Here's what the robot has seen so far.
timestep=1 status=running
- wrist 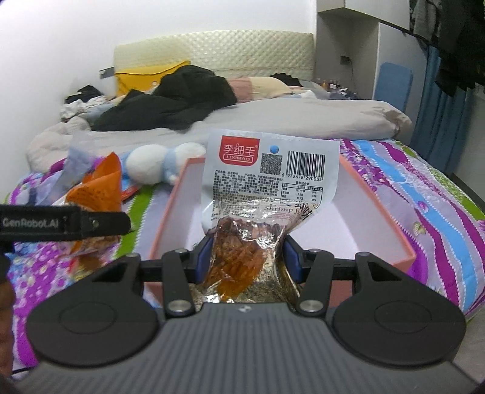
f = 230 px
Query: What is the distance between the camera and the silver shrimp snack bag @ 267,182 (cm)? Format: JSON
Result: {"value_cm": 16.4}
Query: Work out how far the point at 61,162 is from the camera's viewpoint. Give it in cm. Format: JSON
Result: {"value_cm": 59.8}
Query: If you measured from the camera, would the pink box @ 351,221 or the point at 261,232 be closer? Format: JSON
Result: {"value": "point at 261,232"}
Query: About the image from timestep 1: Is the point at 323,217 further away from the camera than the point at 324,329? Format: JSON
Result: {"value": true}
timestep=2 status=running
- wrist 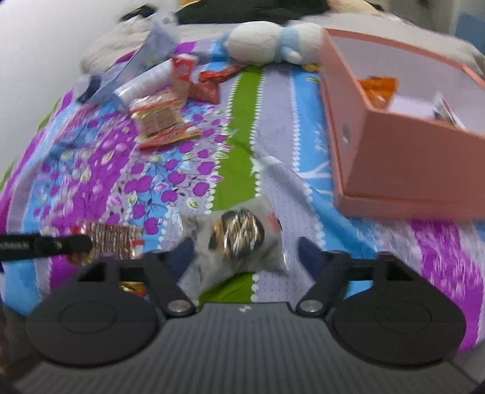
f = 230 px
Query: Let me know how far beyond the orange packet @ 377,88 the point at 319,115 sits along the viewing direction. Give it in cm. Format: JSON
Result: {"value_cm": 9.9}
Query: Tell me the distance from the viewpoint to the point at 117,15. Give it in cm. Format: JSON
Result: {"value_cm": 119.2}
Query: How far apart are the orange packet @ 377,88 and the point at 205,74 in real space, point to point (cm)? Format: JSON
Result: {"value_cm": 33.4}
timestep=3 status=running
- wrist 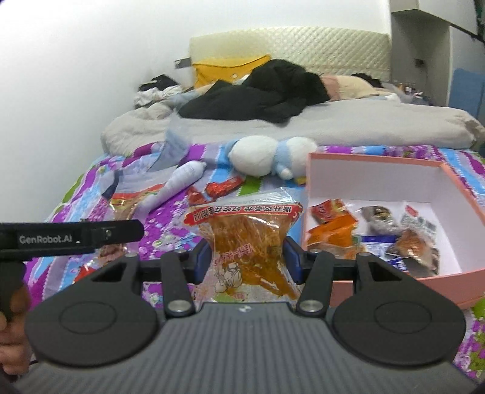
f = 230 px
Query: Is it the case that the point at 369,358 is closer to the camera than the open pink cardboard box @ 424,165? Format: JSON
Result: {"value": true}
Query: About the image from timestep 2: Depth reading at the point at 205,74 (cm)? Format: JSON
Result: {"value_cm": 41.6}
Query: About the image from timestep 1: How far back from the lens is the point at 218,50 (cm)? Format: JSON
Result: {"value_cm": 163.8}
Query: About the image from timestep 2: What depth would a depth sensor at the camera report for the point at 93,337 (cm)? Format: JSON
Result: {"value_cm": 3.6}
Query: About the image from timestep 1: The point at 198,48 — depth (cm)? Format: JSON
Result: {"value_cm": 160.6}
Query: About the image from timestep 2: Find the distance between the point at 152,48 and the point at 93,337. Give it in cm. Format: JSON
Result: {"value_cm": 51.2}
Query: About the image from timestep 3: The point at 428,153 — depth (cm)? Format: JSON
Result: {"value_cm": 58.1}
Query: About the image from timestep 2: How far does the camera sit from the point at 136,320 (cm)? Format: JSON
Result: {"value_cm": 4.7}
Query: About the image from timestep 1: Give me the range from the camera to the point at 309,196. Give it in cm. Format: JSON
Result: {"value_cm": 16.0}
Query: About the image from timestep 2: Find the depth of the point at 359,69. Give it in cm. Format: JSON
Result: {"value_cm": 34.2}
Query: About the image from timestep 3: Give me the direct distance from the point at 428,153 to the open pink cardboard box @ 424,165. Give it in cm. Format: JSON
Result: {"value_cm": 31.8}
